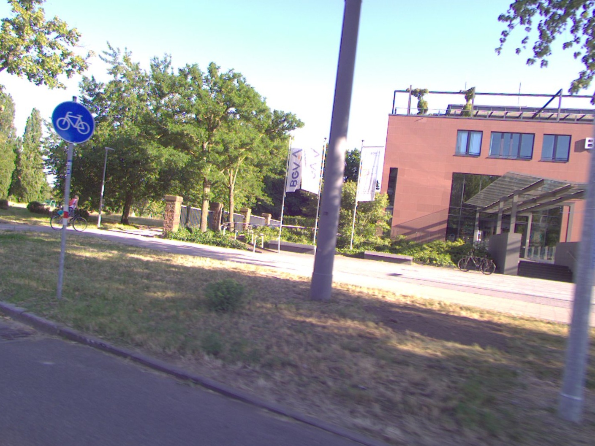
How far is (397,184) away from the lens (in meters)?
39.2

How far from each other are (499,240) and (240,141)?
17116 mm

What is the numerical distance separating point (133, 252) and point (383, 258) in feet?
43.2

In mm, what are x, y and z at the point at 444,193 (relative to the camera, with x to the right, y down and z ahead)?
(13326, -2520, 38224)

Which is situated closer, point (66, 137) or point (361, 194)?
point (66, 137)

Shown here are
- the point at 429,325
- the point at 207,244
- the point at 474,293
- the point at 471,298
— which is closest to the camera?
the point at 429,325

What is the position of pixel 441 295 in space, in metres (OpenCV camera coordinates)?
(3.80, 1.84, 11.02)

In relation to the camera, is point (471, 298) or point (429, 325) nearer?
point (429, 325)

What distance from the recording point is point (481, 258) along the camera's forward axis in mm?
25585

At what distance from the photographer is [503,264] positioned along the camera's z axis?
24.9 m

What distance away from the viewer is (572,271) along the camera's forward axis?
83.4 feet

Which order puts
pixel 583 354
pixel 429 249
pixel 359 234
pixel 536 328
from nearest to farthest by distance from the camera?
pixel 583 354 < pixel 536 328 < pixel 359 234 < pixel 429 249

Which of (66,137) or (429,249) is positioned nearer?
(66,137)

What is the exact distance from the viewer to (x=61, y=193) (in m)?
28.0

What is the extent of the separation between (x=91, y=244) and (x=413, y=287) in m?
11.3

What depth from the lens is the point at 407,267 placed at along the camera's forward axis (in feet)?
67.4

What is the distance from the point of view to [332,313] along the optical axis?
722cm

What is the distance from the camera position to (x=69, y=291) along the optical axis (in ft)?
22.4

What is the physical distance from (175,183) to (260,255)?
41.2ft

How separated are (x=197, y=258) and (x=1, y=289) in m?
7.27

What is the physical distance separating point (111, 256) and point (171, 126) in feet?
29.2

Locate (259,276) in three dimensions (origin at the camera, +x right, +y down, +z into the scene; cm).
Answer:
(-102, 136, 1095)

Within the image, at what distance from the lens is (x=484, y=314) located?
29.0 ft
